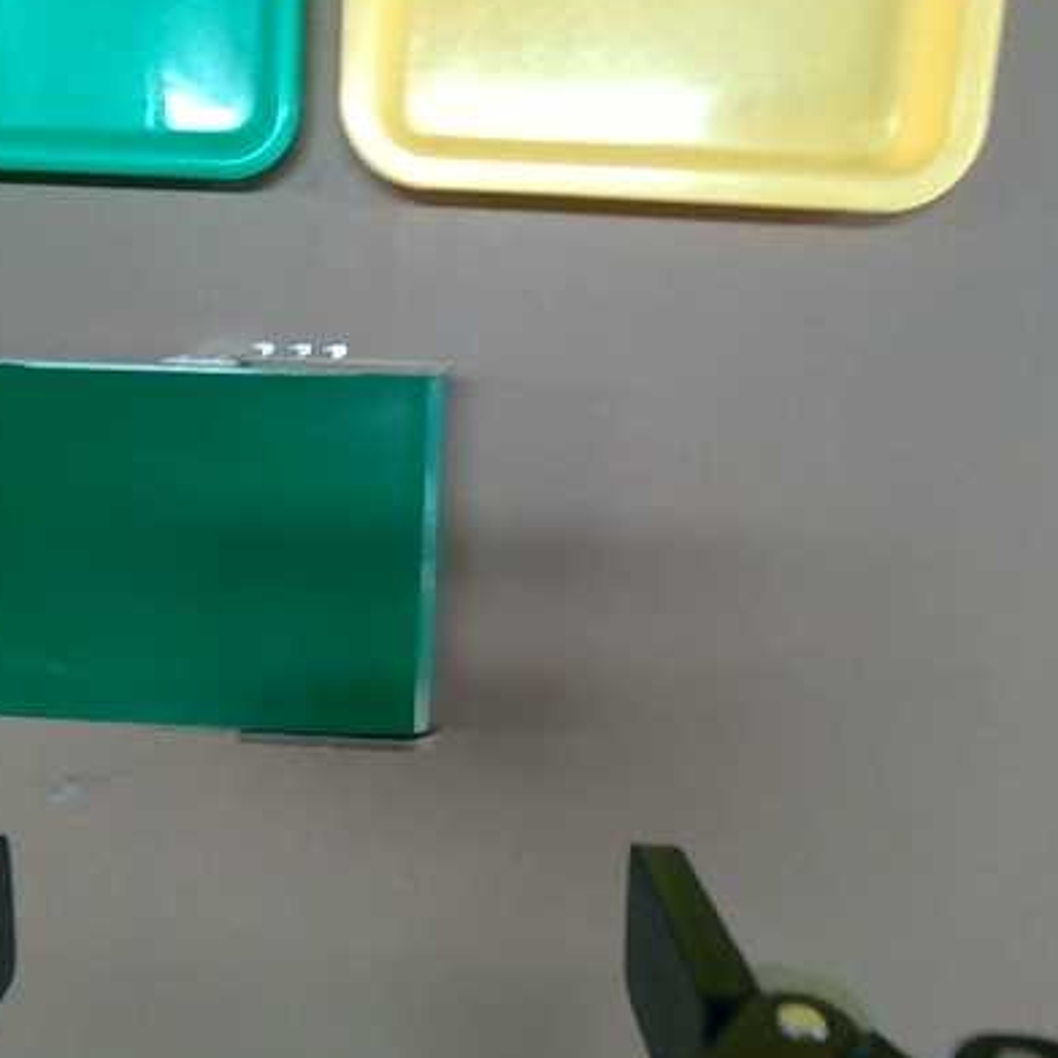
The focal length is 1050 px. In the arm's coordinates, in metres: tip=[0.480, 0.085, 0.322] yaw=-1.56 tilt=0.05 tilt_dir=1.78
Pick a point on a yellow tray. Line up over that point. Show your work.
Yellow tray: at (683, 12)
Going straight down, the gripper lands at: (399, 554)
Offset right in the picture: about 0.123 m
Offset up in the picture: about 0.226 m
Picture right, in the arm's axes = (cos(yaw), sin(yaw)) = (cos(-1.56), sin(-1.56)) = (0.011, -1.000)
Picture up, in the arm's axes = (-sin(yaw), cos(yaw)) = (1.000, 0.011)
Move = offset right * picture right + offset up * picture up = 0.123 * (0.011, -1.000) + 0.226 * (1.000, 0.011) = (0.227, -0.121) m
Goal = tip + move = (0.480, 0.085) + (0.227, -0.121) = (0.707, -0.036) m
Distance to move = sqrt(0.227^2 + (-0.121)^2) = 0.257 m
Lined up already (within 0.02 m)? 0.257 >= 0.02, so no
